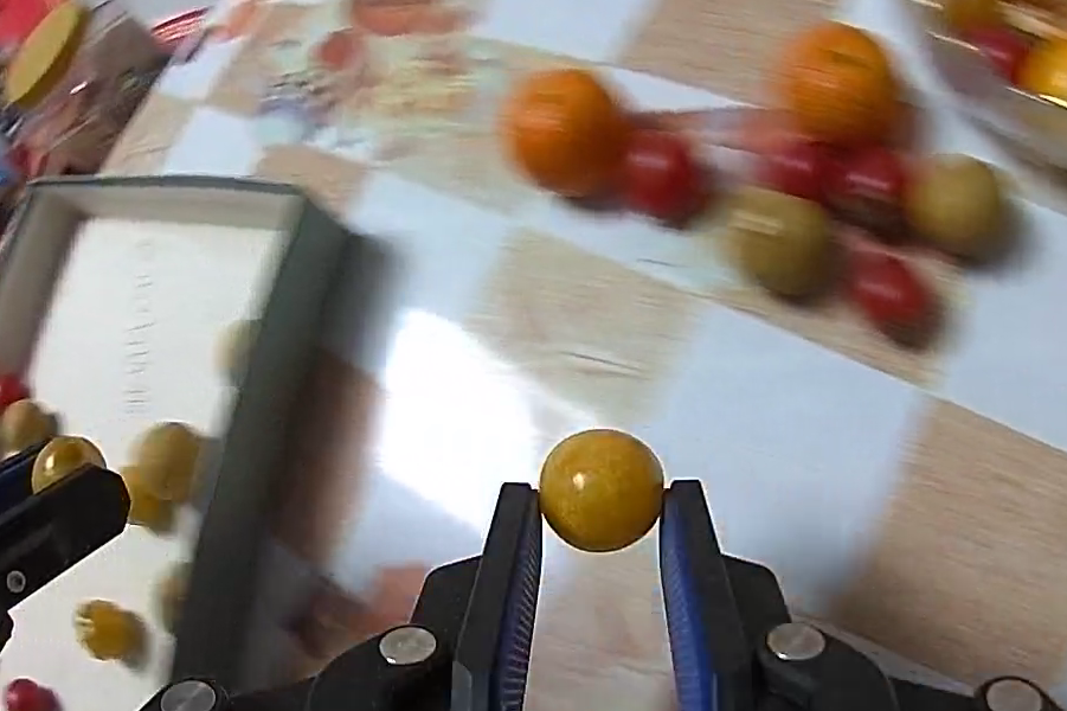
which farther the checkered tablecloth at (968, 533) vs the golden yellow fruit at (602, 489):
The checkered tablecloth
spatial distance the golden yellow fruit at (602, 489) to the checkered tablecloth at (968, 533):
10.3cm
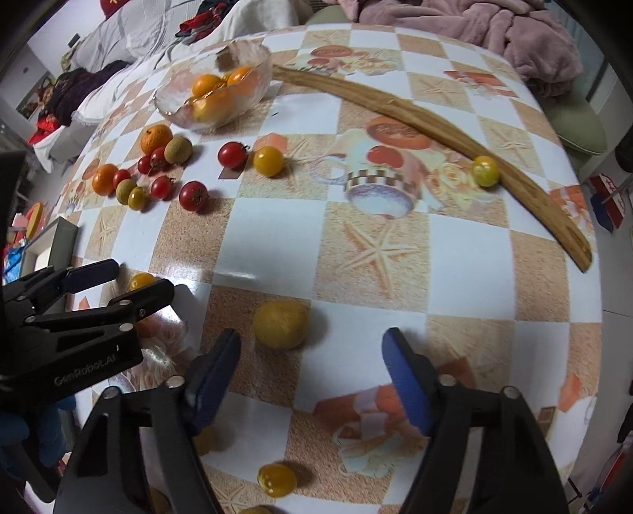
which farther the long curved wooden stick at (435, 131) vs the yellow-brown round fruit at (280, 323):
The long curved wooden stick
spatial distance the long curved wooden stick at (435, 131) to the yellow tomato at (486, 171):
5.0cm
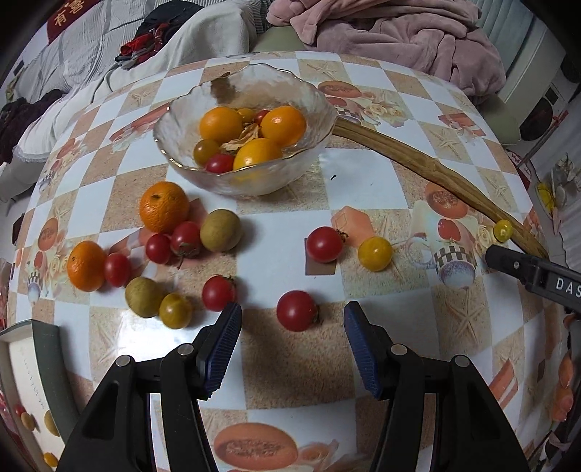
which farther the table at (363, 225) vs the red tomato at (297, 310):
The table
spatial distance the red tomato at (297, 310) to the table at (363, 225):
7.9cm
